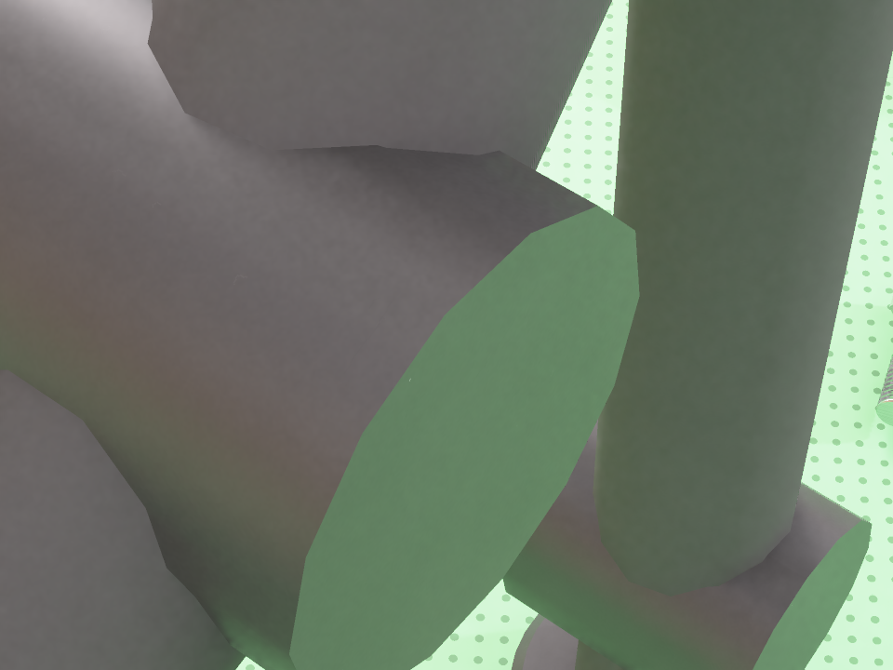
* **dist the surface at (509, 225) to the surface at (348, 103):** 2.7 cm
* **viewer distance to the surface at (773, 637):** 60.4 cm
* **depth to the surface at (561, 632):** 72.3 cm
